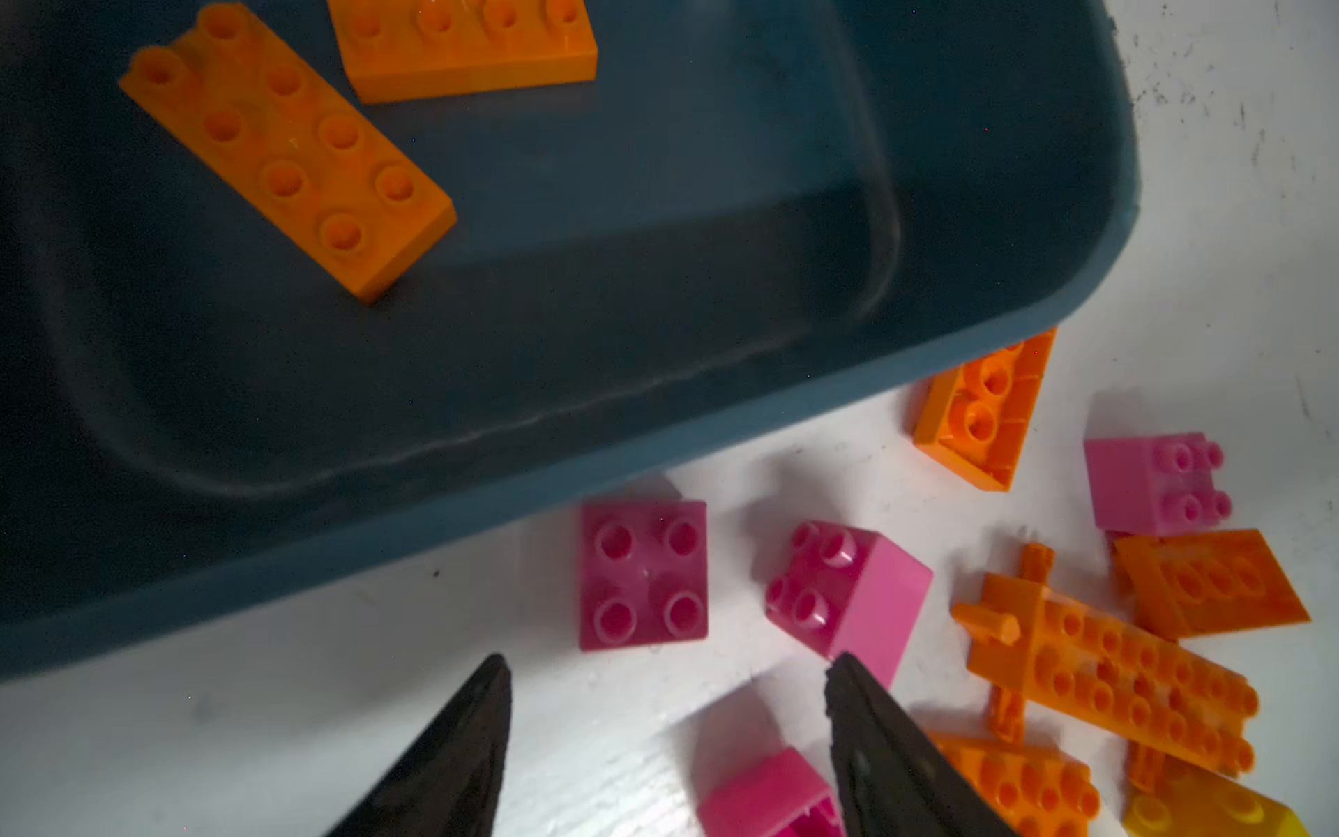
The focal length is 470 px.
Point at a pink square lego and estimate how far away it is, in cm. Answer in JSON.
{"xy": [644, 542], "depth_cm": 11.3}
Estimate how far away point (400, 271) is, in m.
0.118
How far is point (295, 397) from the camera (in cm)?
11.1
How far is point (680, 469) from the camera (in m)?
0.137
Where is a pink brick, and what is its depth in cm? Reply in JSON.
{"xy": [1151, 475], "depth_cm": 16.0}
